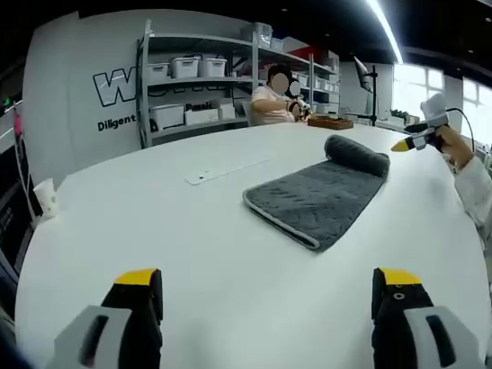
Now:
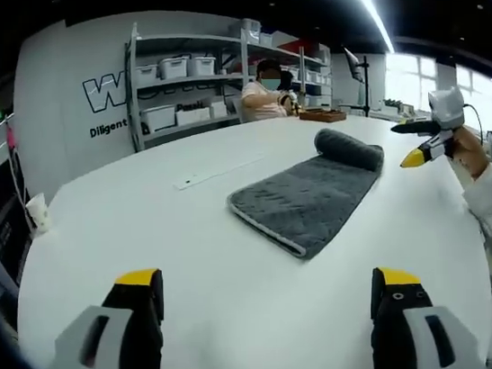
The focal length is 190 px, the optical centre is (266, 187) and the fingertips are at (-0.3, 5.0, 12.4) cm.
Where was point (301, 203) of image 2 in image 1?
[313, 202]
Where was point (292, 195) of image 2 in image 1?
[304, 194]
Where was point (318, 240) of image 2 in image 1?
[330, 235]
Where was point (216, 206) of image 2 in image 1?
[231, 201]
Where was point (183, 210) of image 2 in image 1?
[198, 203]
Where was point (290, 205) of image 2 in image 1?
[303, 203]
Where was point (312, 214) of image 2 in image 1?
[324, 212]
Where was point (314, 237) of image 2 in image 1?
[326, 232]
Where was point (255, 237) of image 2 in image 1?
[270, 230]
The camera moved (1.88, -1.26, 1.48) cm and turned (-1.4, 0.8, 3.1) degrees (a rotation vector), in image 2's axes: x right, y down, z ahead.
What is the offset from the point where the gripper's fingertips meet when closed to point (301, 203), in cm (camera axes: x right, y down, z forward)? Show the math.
In image 1: (313, 202)
Lens distortion: small
With the camera's turn undone = (313, 202) rotated by (1.4, -0.8, -3.1) degrees = (311, 195)
Disparity in x = 311 − 301 = 10 px
Pixels from centre = 311 − 266 = 45 px
Depth = (focal length × move right − pixels from centre × move ahead) ÷ disparity = (190 × 1.88 − 45 × 1.48) ÷ 10 = (357.2 − 66.6) ÷ 10 = 290.6 ÷ 10 = 29.1 cm
Right of the camera = (x − centre x) × depth ÷ focal length = (301 − 266) × 29.1 ÷ 190 = 5.4 cm
Down from the camera = (y − centre y) × depth ÷ focal length = (203 − 187) × 29.1 ÷ 190 = 2.5 cm
Offset = (right, down, depth) − fingertips = (5.4, 2.5, 29.1) − (-0.3, 5.0, 12.4) = (5.7, -2.5, 16.7) cm
Would the fingertips close on that exact spot? no
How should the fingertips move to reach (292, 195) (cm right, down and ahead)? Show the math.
In image 1: (304, 194)
Lens distortion: small
With the camera's turn undone = (304, 194) rotated by (1.4, -0.8, -3.1) degrees = (301, 187)
Disparity in x = 301 − 292 = 9 px, too small to triangulate
Depth ≈ 31.4 cm
Right of the camera = (x − centre x) × depth ÷ focal length = (292 − 266) × 31.4 ÷ 190 = 4.3 cm
Down from the camera = (y − centre y) × depth ÷ focal length = (195 − 187) × 31.4 ÷ 190 = 1.3 cm
Offset = (right, down, depth) − fingertips = (4.3, 1.3, 31.4) − (-0.3, 5.0, 12.4) = (4.6, -3.7, 19.0) cm
Would the fingertips close on that exact spot? no
